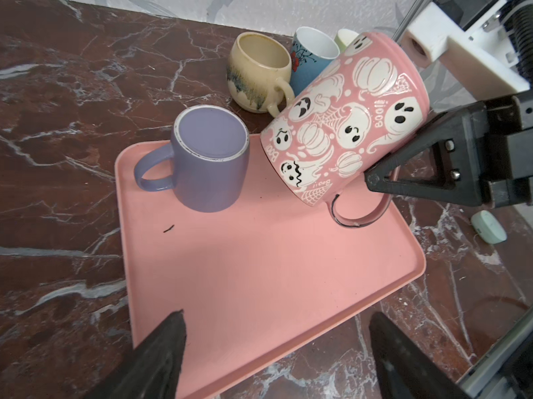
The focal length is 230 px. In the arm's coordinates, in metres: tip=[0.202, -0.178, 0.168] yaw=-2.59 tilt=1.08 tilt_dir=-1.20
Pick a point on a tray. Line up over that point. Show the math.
Tray: pixel (266, 275)
Where the gripper would land: (225, 345)
Offset right in the image ~ 0.039 m
Offset up in the image ~ 0.066 m
Image right, in the arm's axes = (cos(yaw), sin(yaw)) = (cos(-2.59), sin(-2.59)) = (-0.852, -0.524)
Image up, in the arm's axes = (-sin(yaw), cos(yaw)) = (0.524, -0.852)
Move = offset right * image right + offset up * image up = 0.039 * (-0.852, -0.524) + 0.066 * (0.524, -0.852) = (0.001, -0.077) m
Target = tip + move = (0.202, -0.178) + (0.001, -0.077) = (0.203, -0.255) m
Distance to move = sqrt(0.001**2 + (-0.077)**2) = 0.077 m
Lined up already (within 0.02 m)? 0.077 >= 0.02, so no
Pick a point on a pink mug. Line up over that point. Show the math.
Pink mug: pixel (353, 117)
Where the gripper would land: (225, 345)
Offset right in the image ~ 0.052 m
Offset up in the image ~ 0.127 m
Image right, in the arm's axes = (cos(yaw), sin(yaw)) = (cos(-2.59), sin(-2.59)) = (-0.852, -0.524)
Image up, in the arm's axes = (-sin(yaw), cos(yaw)) = (0.524, -0.852)
Move = offset right * image right + offset up * image up = 0.052 * (-0.852, -0.524) + 0.127 * (0.524, -0.852) = (0.022, -0.135) m
Target = tip + move = (0.202, -0.178) + (0.022, -0.135) = (0.224, -0.313) m
Distance to move = sqrt(0.022**2 + (-0.135)**2) = 0.137 m
Lined up already (within 0.02 m)? 0.137 >= 0.02, so no
